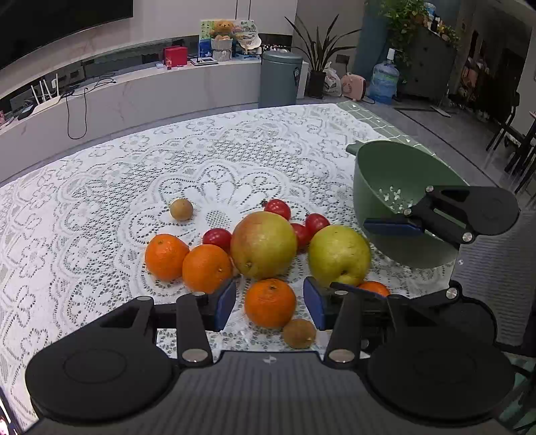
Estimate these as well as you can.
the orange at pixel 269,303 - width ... 4.4 cm.
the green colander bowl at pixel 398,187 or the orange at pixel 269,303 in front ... The orange.
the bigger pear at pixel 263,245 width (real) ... 6.2 cm.
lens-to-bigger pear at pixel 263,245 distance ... 21.2 cm.
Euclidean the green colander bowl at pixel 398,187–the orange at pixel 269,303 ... 29.0 cm.
